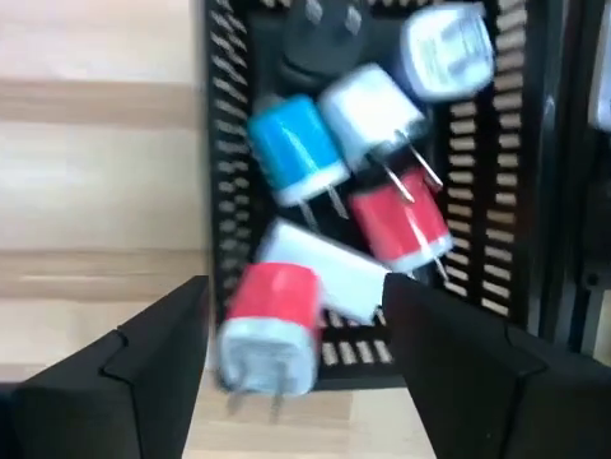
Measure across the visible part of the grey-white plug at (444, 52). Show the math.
Real size: about 3.3 cm
Opposite edges: (397, 52), (493, 52)
Apparent size = 493 - 397 = 96 px
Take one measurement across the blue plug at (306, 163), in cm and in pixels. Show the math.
Real size: about 2.7 cm
Opposite edges: (270, 183), (335, 149)
Apparent size = sqrt((335 - 270)^2 + (183 - 149)^2) = 73 px
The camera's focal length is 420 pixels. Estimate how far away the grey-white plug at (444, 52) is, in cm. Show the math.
Distance from the camera = focal length * real size / apparent size = 420 * 3.3 / 96 = 14.4 cm
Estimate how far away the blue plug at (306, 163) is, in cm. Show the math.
Distance from the camera = focal length * real size / apparent size = 420 * 2.7 / 73 = 15.5 cm
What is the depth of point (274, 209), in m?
0.185
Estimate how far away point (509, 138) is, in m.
0.146
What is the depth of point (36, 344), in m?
0.198
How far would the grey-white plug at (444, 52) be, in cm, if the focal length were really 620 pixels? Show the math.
Distance from the camera = focal length * real size / apparent size = 620 * 3.3 / 96 = 21.3 cm
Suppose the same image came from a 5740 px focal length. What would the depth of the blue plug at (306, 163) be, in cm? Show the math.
Distance from the camera = focal length * real size / apparent size = 5740 * 2.7 / 73 = 212.3 cm
